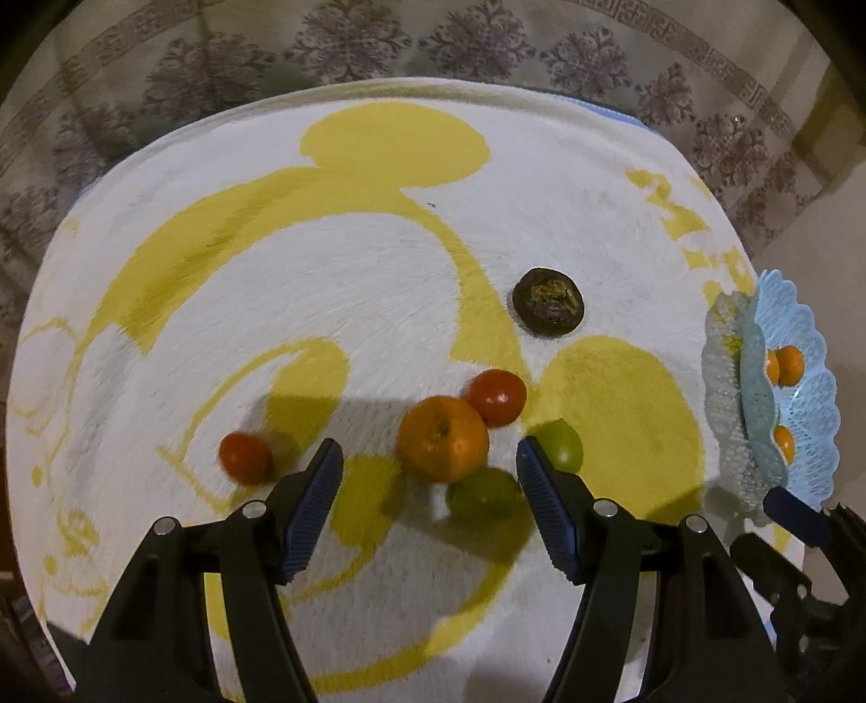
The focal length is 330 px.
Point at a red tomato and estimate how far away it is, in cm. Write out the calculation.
Pixel: (497, 393)
Opposite edges: (480, 373), (517, 418)
Apparent size = √((517 − 480)² + (418 − 373)²) = 58 px
Real size ≈ 2.7 cm
Distance from the camera = focal length × real size ÷ apparent size = 330 × 2.7 ÷ 58 = 15.4 cm
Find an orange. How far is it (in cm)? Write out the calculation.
Pixel: (443, 440)
Opposite edges: (404, 462), (480, 416)
Apparent size = √((480 − 404)² + (462 − 416)²) = 89 px
Real size ≈ 3.7 cm
Distance from the camera = focal length × real size ÷ apparent size = 330 × 3.7 ÷ 89 = 13.7 cm
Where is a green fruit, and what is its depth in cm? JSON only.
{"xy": [557, 438], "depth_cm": 14.2}
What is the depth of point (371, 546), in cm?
13.7
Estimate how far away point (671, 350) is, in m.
0.183
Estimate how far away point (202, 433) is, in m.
0.142
